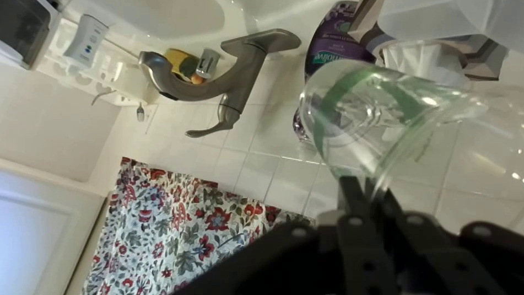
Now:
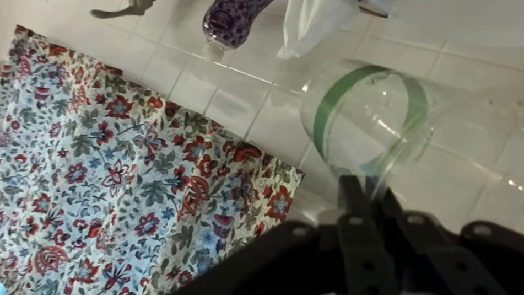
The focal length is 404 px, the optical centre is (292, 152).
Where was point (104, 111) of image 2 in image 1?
[204, 224]
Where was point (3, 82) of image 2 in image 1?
[111, 210]
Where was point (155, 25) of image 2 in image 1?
[242, 137]
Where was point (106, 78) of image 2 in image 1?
[204, 191]
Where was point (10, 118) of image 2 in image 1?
[118, 244]
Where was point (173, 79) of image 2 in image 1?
[265, 185]
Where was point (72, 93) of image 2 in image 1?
[172, 212]
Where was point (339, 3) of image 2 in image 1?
[445, 72]
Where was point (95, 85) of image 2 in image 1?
[194, 201]
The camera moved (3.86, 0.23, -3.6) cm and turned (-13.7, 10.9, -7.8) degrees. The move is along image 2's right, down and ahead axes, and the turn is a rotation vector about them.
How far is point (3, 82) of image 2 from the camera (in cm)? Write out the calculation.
Same point in image 1: (111, 210)
Lens distortion: small
Without the rotation = (111, 210) rotated by (13.7, -10.9, 7.8) degrees = (8, 80)
Shift in x = 8 − 3 = 5 px, too small to triangulate
Depth ≈ 105.8 cm
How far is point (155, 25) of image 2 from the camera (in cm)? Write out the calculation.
Same point in image 1: (242, 137)
Lens distortion: small
Without the rotation = (242, 137) rotated by (13.7, -10.9, 7.8) degrees = (167, 22)
Shift in x = 167 − 155 = 12 px
Pixels from centre = 167 − 292 = -125 px
Depth = (focal length × move right − pixels from centre × move ahead) / shift = (404 × 3.86 − (-125) × (-3.6)) / 12 = (1559.44 − 450) / 12 = 1109.44 / 12 = 92.5 cm
